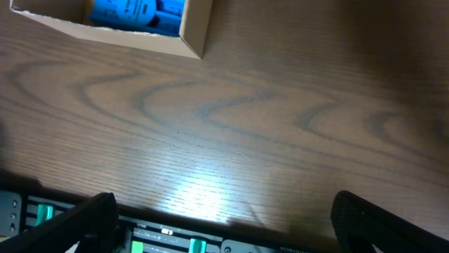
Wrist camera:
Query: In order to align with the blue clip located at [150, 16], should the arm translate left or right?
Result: left
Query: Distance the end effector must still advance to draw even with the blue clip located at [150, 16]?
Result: around 25.4 centimeters
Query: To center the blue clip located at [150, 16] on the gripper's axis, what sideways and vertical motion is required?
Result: 9.5 centimeters left, then 7.8 centimeters up
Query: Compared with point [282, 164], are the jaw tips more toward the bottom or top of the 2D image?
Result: bottom
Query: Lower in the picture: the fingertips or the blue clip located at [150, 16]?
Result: the fingertips
